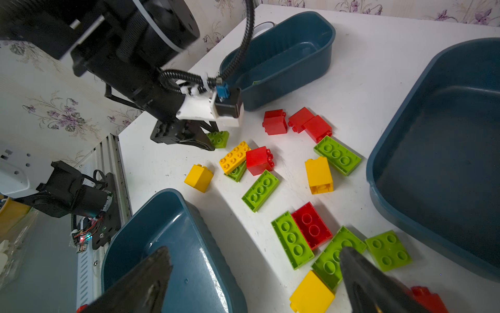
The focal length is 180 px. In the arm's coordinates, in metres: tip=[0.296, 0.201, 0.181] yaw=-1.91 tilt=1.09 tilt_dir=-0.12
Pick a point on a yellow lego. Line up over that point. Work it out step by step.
Yellow lego: at (311, 299)
Spot straight below the gripper: (299, 266)
Error right in the picture ≈ 0.011 m
Error up in the picture ≈ -0.029 m
Picture right, in the arm's axes = (cos(yaw), sin(yaw)) = (cos(-1.91), sin(-1.91)) = (-0.333, -0.943)
Picture up, in the arm's axes = (-sin(yaw), cos(yaw)) = (0.943, -0.333)
Move = error right × picture right + error up × picture up = 0.011 × (-0.333, -0.943) + (-0.029) × (0.943, -0.333) = (-0.031, -0.001) m
Target = tip + move = (0.296, 0.201) + (-0.031, -0.001) = (0.265, 0.200) m
Length of the move = √((-0.031)² + (-0.001)²) = 0.031 m
Lined up to begin with (within 0.02 m)? 0.031 ≥ 0.02, so no
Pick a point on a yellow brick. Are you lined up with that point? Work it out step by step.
Yellow brick: at (198, 178)
Spot straight below the gripper: (299, 266)
Error right in the picture ≈ -0.168 m
Error up in the picture ≈ 0.138 m
Picture right, in the arm's axes = (cos(yaw), sin(yaw)) = (cos(-1.91), sin(-1.91)) = (-0.333, -0.943)
Picture up, in the arm's axes = (-sin(yaw), cos(yaw)) = (0.943, -0.333)
Move = error right × picture right + error up × picture up = -0.168 × (-0.333, -0.943) + 0.138 × (0.943, -0.333) = (0.186, 0.112) m
Target = tip + move = (0.296, 0.201) + (0.186, 0.112) = (0.482, 0.313) m
Length of the move = √(0.186² + 0.112²) = 0.217 m
Lined up (within 0.02 m)? 0.217 ≥ 0.02, so no
